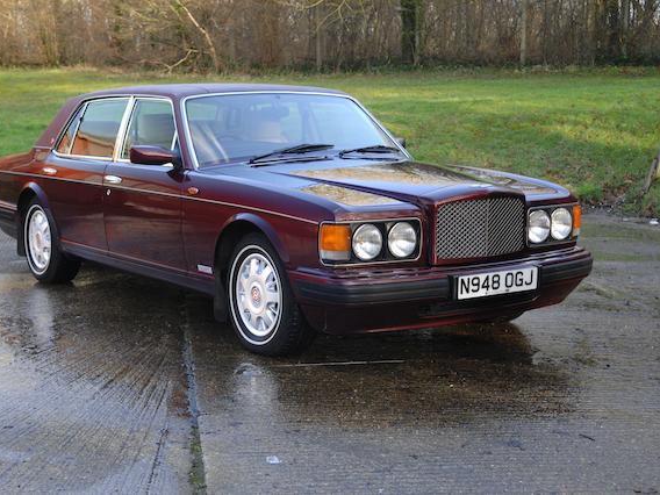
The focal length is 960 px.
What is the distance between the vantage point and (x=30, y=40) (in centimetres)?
4105

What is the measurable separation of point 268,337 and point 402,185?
1.13 meters

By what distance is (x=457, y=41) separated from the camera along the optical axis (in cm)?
3264

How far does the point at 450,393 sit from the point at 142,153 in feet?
8.09

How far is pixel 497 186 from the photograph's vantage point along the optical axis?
546cm

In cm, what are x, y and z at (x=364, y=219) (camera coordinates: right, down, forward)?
(17, -14, 490)

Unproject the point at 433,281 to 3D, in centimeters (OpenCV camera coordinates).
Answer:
(53, 18, 496)

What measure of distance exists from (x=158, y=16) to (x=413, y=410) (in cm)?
3086

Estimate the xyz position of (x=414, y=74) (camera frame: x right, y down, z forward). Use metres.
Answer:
(2.78, -5.70, 31.85)

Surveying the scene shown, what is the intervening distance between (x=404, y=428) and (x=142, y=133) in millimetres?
3180

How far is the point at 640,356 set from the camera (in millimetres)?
5487

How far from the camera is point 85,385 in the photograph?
4.98 metres

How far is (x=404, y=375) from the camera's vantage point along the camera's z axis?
16.8ft

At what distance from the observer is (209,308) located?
6770mm

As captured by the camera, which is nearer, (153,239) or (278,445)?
(278,445)

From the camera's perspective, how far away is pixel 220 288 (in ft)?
18.7

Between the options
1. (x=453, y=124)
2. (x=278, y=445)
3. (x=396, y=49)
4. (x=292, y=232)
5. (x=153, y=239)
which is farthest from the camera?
(x=396, y=49)

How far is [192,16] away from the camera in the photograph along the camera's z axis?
109 feet

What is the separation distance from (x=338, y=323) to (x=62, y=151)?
3.45m

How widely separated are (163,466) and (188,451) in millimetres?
179

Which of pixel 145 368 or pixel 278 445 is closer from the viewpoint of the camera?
pixel 278 445

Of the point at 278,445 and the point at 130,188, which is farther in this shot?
the point at 130,188

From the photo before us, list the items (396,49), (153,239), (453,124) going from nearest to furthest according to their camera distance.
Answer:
(153,239), (453,124), (396,49)
